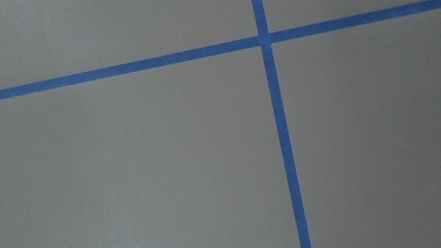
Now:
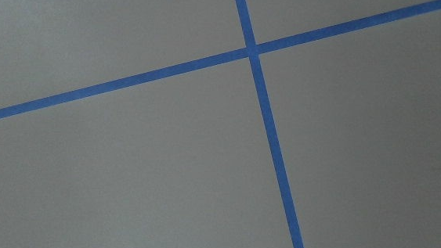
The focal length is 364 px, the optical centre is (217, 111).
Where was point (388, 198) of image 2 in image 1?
[399, 196]
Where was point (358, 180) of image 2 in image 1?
[369, 177]
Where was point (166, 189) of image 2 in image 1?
[169, 181]
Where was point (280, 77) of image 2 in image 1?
[292, 67]
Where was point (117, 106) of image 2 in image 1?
[120, 92]
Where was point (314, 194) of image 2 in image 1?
[323, 190]
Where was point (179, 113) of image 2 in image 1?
[186, 102]
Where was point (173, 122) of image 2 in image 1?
[179, 111]
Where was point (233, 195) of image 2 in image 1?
[239, 189]
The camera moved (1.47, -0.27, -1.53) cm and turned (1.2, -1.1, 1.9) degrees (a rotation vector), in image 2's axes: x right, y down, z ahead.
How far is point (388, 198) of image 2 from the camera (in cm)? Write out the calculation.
Same point in image 1: (399, 196)
Lens distortion: small
Corrected for the turn = (399, 196) rotated by (-1.2, 1.1, -1.9) degrees = (412, 199)
Disparity in x = 412 - 388 = 24 px
Pixels from centre = 412 - 217 = 195 px
Depth = (focal length × move right - pixels from centre × move ahead) / disparity = (364 × 1.47 - 195 × (-1.53)) / 24 = (535.08 - (-298.35)) / 24 = 833.43 / 24 = 34.7 cm
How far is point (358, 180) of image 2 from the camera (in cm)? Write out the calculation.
Same point in image 1: (369, 177)
Lens distortion: small
Corrected for the turn = (369, 177) rotated by (-1.2, 1.1, -1.9) degrees = (380, 180)
Disparity in x = 380 - 358 = 22 px
Pixels from centre = 380 - 217 = 163 px
Depth = (focal length × move right - pixels from centre × move ahead) / disparity = (364 × 1.47 - 163 × (-1.53)) / 22 = (535.08 - (-249.39)) / 22 = 784.47 / 22 = 35.7 cm
